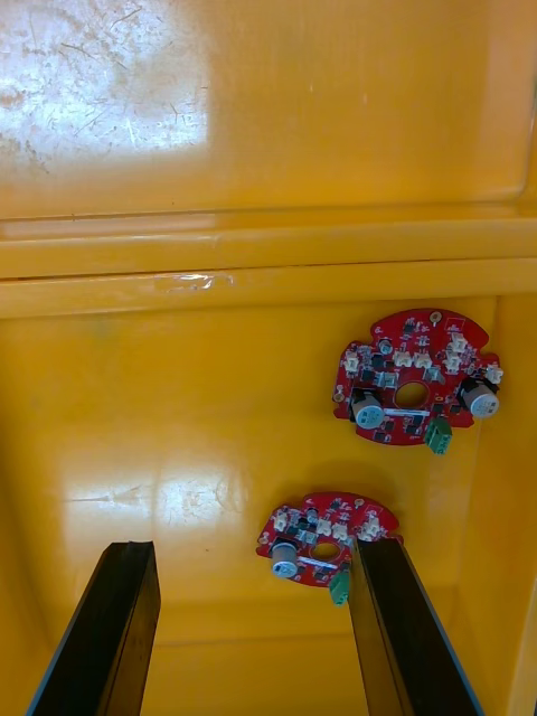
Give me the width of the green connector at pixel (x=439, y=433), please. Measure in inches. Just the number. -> 0.6
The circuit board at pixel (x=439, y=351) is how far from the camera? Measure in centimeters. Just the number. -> 24.0
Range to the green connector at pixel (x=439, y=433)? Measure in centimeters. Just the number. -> 25.4
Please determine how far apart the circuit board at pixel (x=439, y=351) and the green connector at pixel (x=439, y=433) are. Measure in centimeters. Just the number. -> 5.0
